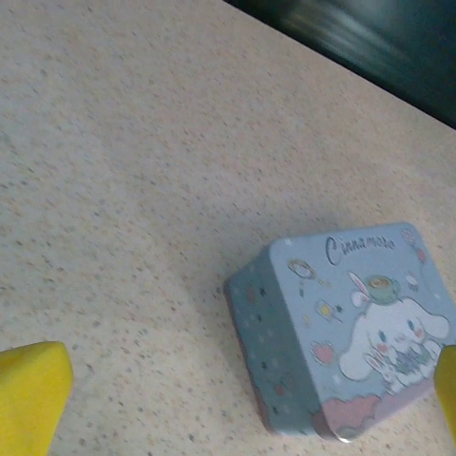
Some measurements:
Check whether the width of the tin box is under 20 cm. Return a boolean. True
